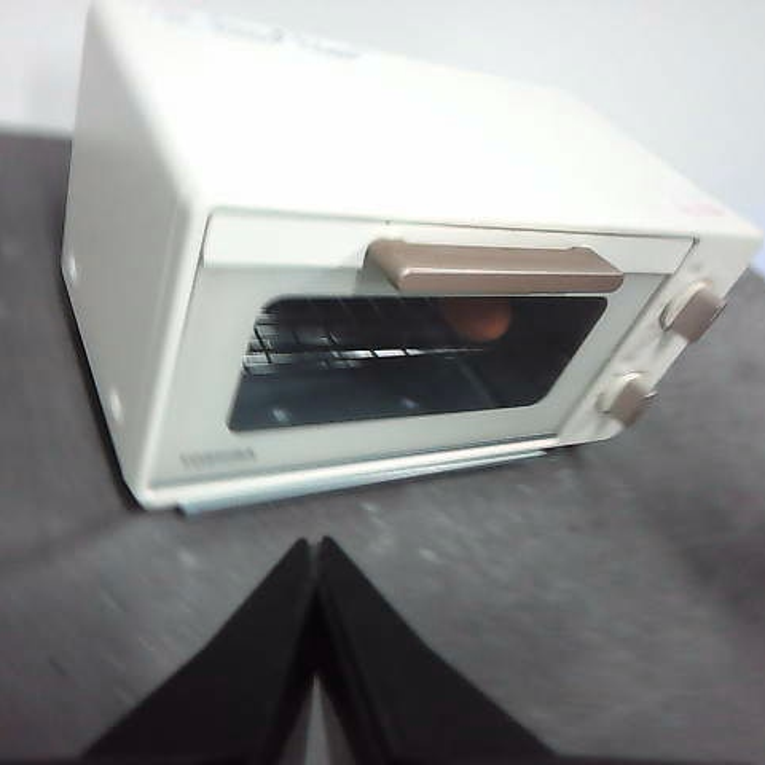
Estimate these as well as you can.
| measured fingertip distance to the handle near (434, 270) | 20 cm |
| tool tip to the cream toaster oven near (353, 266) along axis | 21 cm |
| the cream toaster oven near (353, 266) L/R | right |
